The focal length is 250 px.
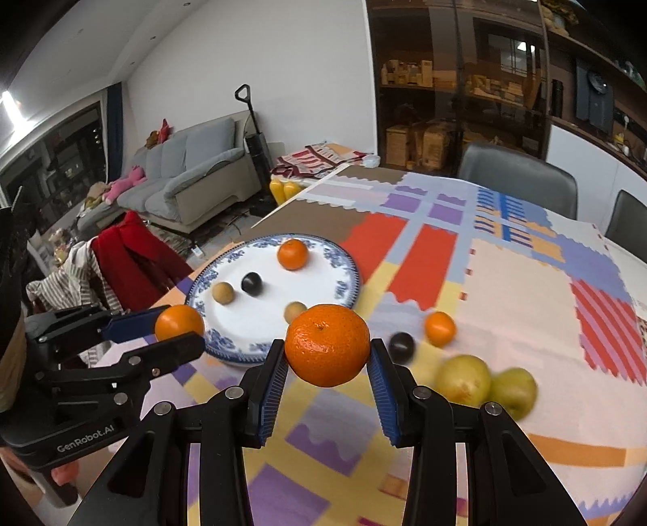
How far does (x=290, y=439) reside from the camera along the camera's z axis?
17.4cm

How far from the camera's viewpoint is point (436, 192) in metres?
0.482

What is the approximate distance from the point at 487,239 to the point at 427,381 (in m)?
0.276

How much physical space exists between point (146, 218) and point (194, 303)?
8.609 ft

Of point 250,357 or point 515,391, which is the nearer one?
point 515,391

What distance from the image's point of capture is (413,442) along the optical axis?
0.063 m

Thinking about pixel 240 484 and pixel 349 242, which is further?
pixel 349 242

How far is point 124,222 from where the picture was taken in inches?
15.69

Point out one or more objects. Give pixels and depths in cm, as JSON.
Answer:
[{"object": "plate", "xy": [344, 259], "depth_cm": 31.7}, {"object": "dark plum", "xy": [401, 346], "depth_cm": 20.6}, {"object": "patchwork cloth", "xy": [506, 291], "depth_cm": 26.2}, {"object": "chair", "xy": [125, 251], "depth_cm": 40.2}, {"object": "sofa", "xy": [190, 178], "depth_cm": 146.6}]

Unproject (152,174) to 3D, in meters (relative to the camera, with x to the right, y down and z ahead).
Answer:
(-2.352, -1.403, 2.529)

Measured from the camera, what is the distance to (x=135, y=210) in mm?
2056

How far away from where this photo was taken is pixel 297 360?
0.103 metres

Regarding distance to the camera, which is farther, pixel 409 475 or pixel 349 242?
pixel 349 242

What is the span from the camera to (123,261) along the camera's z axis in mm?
401

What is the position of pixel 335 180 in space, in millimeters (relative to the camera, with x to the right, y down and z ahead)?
(18, -237, 568)

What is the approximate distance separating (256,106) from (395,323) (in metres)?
2.133

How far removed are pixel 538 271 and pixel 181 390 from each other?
1.619ft

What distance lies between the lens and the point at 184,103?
1.966 meters
